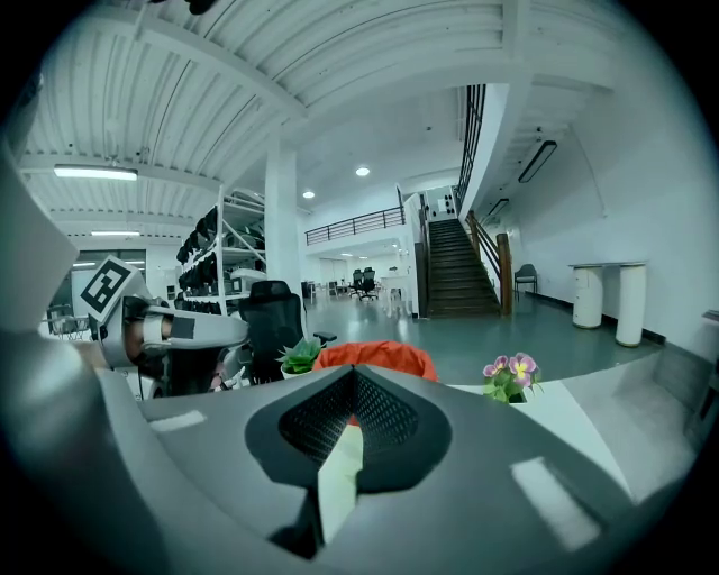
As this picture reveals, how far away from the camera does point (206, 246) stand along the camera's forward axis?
1.427 metres

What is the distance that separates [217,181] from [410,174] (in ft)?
17.364

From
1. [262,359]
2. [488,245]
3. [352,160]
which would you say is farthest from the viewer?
[352,160]

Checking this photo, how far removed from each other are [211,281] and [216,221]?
0.509 m

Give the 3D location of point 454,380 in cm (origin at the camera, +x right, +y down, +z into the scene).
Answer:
(85.1, 85.2, 124.7)

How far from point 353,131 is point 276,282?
3868 millimetres

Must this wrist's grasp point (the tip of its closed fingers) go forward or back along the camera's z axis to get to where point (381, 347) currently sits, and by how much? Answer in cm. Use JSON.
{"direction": "forward", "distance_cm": 21.1}

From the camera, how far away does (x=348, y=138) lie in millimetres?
3280

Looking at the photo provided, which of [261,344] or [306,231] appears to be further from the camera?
[306,231]

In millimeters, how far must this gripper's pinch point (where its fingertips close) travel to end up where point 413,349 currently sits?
208

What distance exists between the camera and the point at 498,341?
160.5 centimetres

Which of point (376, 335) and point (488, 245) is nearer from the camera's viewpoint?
point (376, 335)

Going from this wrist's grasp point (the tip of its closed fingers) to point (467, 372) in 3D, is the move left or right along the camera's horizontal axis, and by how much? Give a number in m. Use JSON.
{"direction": "right", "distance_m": 1.029}

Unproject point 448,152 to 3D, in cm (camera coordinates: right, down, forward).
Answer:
(266.0, -379.2, 385.2)

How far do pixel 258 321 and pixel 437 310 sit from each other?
2.599m

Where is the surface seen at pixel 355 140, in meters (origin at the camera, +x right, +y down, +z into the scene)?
(-0.034, -3.420, 3.394)

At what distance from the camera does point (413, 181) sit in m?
5.219

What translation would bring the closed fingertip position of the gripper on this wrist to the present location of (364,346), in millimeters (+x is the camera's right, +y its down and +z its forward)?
(22, 71, 211)

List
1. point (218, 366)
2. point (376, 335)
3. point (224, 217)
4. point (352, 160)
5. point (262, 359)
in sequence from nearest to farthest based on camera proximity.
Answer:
point (218, 366) < point (262, 359) < point (224, 217) < point (376, 335) < point (352, 160)

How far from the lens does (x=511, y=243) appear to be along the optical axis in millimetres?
2993

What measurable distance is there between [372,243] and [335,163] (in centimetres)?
277.0

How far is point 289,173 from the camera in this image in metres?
1.572

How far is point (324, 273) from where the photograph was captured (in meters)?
5.864

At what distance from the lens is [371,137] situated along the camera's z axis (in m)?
3.347

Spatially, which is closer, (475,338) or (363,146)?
(475,338)

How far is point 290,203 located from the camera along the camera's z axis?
5.178ft

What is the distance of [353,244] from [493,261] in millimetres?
4325
